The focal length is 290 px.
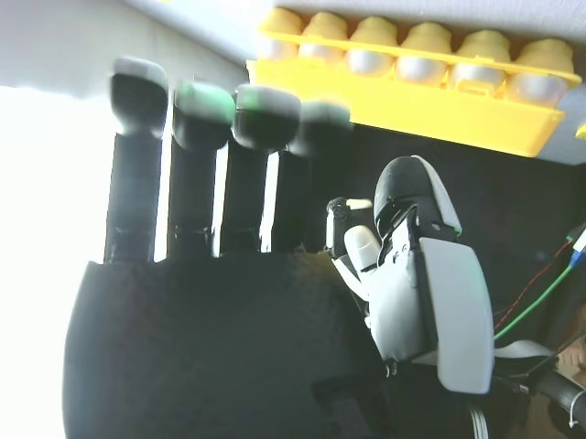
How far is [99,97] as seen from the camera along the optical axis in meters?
0.36
